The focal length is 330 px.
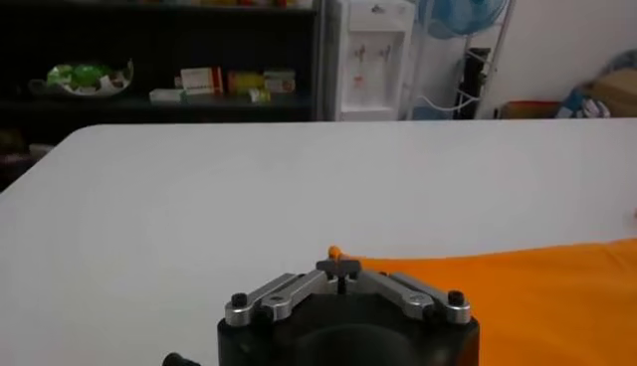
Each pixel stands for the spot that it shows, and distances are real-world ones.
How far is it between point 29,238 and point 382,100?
1.367 m

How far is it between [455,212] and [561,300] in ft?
0.358

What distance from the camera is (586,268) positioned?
0.258m

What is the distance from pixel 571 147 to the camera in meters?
0.438

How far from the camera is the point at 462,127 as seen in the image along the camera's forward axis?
18.82 inches

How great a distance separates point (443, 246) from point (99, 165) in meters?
0.367

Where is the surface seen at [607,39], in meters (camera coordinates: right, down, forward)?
(1.596, -0.818, 1.808)

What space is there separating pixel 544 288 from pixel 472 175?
158 millimetres

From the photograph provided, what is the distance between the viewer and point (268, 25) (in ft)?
4.861

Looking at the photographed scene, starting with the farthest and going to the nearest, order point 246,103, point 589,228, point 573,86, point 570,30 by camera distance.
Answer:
point 573,86, point 570,30, point 246,103, point 589,228

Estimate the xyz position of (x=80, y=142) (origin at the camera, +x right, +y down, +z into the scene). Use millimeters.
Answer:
(-299, -54, 401)

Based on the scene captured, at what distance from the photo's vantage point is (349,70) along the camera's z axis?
1.336 meters

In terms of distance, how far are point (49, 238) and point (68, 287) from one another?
66 mm

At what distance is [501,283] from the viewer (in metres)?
0.242

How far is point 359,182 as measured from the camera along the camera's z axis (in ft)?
1.153

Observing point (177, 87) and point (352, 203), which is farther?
point (177, 87)

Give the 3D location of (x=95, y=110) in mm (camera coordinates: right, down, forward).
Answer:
(-934, -309, 1334)

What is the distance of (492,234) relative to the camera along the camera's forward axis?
29.0cm

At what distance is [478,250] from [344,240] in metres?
0.112

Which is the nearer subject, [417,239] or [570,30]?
[417,239]

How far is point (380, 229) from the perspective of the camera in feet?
0.952

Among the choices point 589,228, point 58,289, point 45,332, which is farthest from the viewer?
point 589,228

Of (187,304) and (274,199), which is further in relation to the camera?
(274,199)
